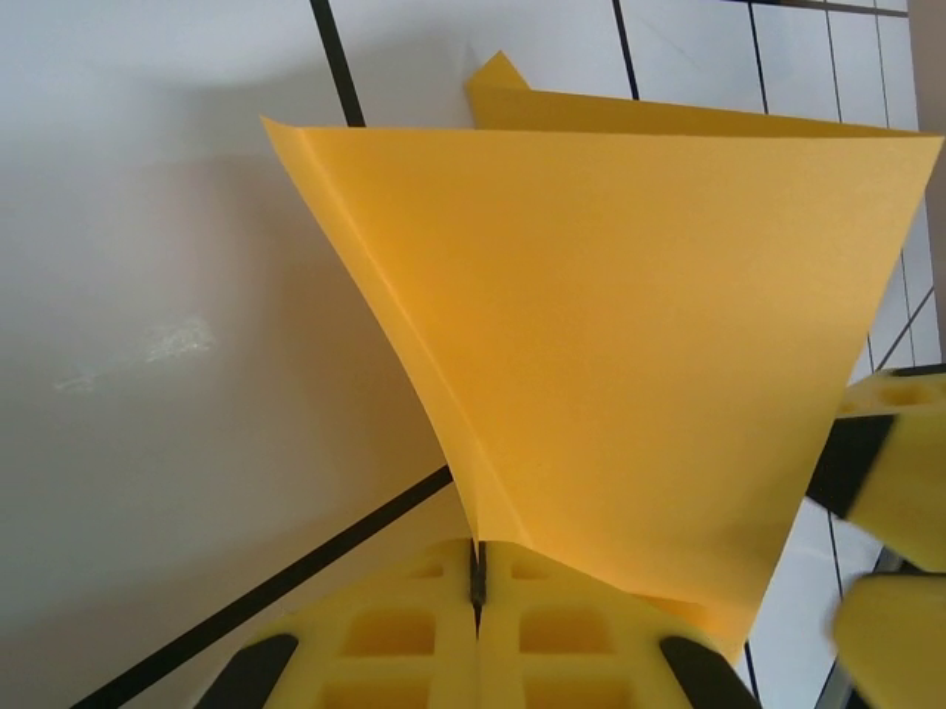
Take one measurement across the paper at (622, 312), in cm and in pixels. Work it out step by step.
Physical size ≈ 9.0 cm
Opposite edges: (296, 183), (840, 399)
Size in the image = √((840 - 296)² + (399 - 183)²) = 585 px
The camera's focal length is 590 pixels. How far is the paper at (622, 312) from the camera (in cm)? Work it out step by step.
Depth = focal length · physical size / size in the image = 590 · 9.0 / 585 = 9.1 cm
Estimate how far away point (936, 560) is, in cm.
13.1
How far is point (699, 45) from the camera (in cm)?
19.8
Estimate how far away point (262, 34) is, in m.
0.10
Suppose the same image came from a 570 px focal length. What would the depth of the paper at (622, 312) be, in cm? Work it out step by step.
Depth = focal length · physical size / size in the image = 570 · 9.0 / 585 = 8.8 cm
